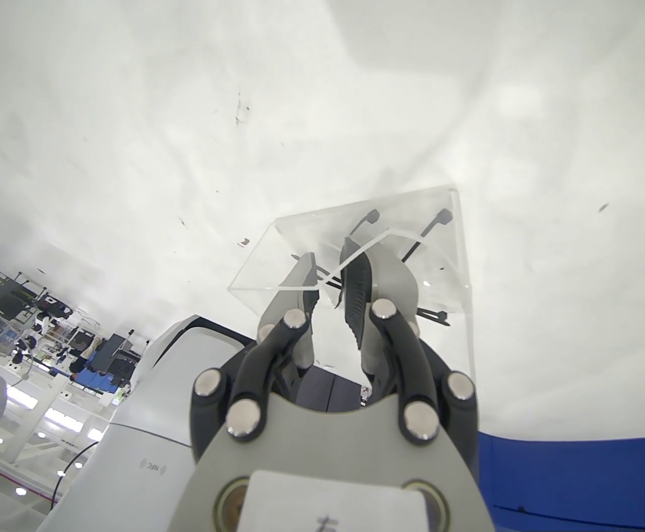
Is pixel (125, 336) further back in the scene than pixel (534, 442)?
Yep

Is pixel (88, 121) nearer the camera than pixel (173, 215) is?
Yep

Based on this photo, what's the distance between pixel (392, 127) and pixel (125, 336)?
499.1 centimeters

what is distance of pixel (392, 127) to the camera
7.7 centimeters

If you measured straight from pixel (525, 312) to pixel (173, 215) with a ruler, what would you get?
21.2 centimeters

